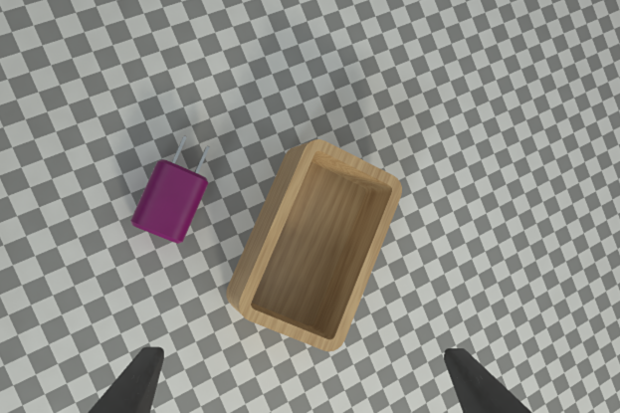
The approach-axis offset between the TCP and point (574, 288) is one hundred seventy-two millimetres.
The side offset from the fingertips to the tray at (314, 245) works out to twelve millimetres right.
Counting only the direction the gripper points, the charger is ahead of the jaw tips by one hundred seven millimetres.
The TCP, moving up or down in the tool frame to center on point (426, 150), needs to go twenty millimetres up.
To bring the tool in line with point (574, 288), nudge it right.
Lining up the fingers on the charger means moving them sixty-one millimetres left and fourteen millimetres up.
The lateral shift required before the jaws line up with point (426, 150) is eighty-three millimetres right.
